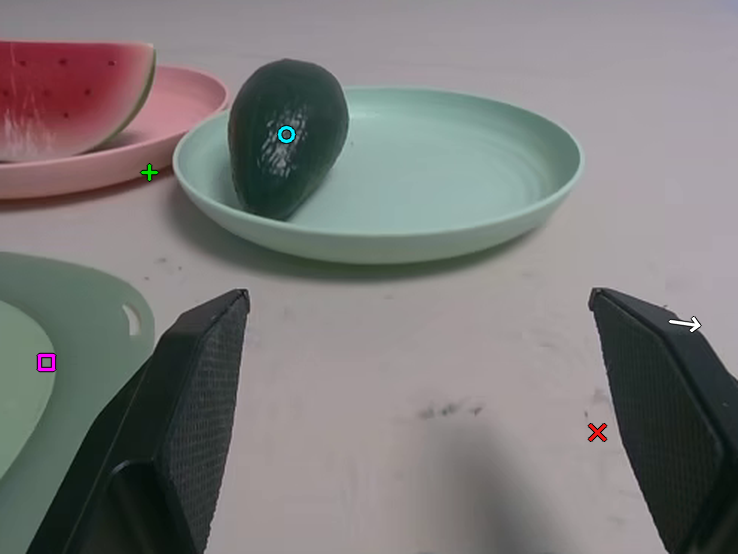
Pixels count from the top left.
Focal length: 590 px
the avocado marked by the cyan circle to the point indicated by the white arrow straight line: 173 millimeters
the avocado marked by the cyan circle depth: 245 millimeters
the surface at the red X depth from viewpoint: 164 millimeters
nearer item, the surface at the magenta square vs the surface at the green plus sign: the surface at the magenta square
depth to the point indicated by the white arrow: 203 millimeters
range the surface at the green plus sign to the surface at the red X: 239 millimeters
